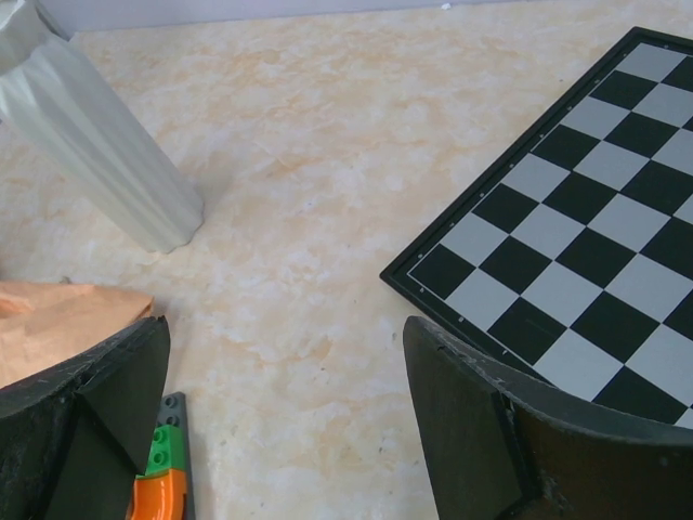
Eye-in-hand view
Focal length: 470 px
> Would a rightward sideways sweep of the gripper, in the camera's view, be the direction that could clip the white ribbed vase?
No
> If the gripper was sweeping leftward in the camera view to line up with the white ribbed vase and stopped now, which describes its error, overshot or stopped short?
Stopped short
